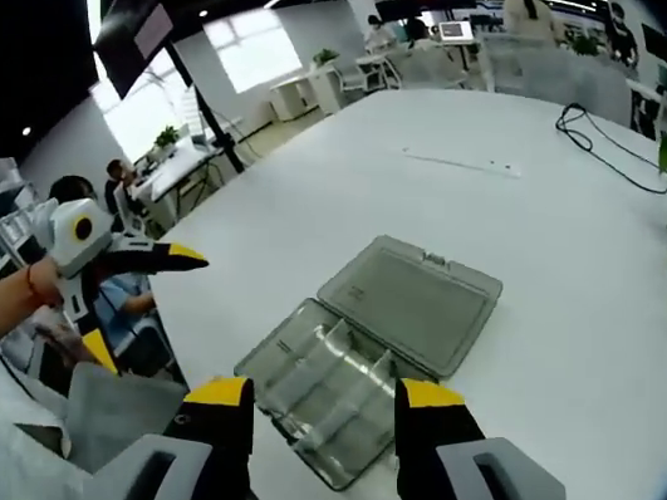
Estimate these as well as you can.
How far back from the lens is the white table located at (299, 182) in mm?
590 millimeters
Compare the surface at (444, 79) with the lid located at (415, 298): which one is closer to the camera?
the lid located at (415, 298)
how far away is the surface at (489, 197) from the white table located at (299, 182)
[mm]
400 millimeters
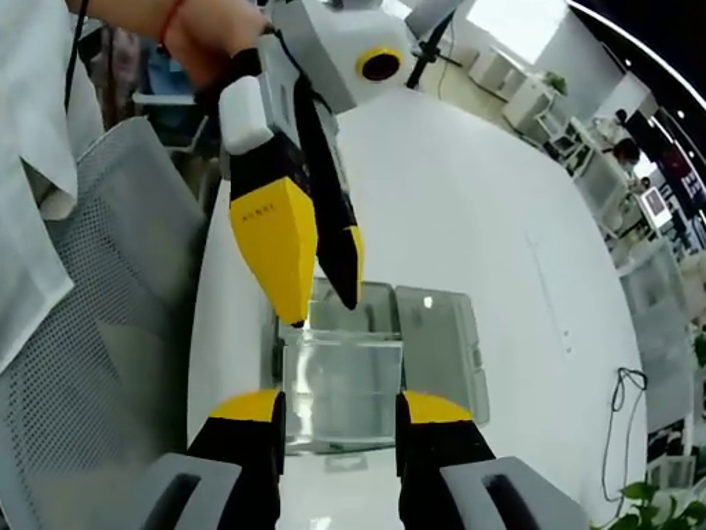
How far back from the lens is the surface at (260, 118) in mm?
83 millimeters
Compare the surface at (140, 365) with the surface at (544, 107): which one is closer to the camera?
the surface at (140, 365)
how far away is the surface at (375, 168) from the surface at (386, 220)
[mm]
108 millimeters
